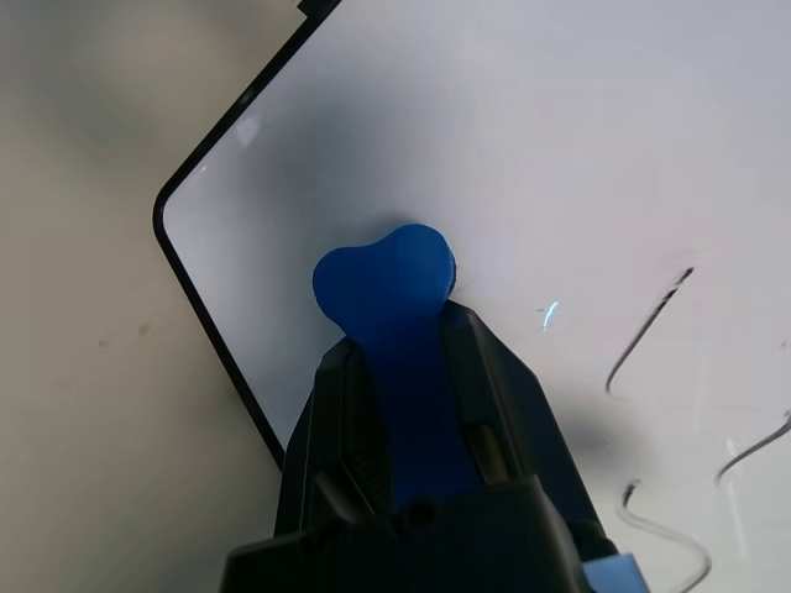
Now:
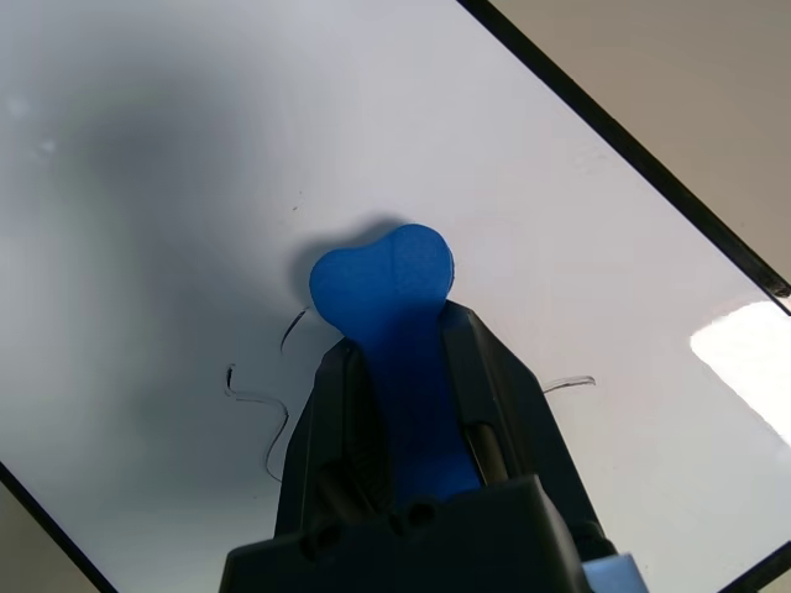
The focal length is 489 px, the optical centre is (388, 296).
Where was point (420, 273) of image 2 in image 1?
moved
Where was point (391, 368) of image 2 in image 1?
moved
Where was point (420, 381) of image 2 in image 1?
moved
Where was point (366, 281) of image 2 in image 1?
moved
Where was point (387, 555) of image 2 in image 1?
on the gripper
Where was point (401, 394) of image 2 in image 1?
moved
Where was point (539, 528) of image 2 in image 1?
on the gripper
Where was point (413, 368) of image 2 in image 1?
moved
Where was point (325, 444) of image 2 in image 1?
on the gripper
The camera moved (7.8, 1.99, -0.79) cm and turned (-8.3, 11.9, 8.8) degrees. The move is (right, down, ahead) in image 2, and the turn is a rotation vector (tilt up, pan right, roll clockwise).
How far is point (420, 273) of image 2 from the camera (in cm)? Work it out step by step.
In image 1: it moved, so can't triangulate
Depth ≈ 12.3 cm
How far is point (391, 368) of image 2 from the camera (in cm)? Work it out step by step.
In image 1: it moved, so can't triangulate
Depth ≈ 12.2 cm
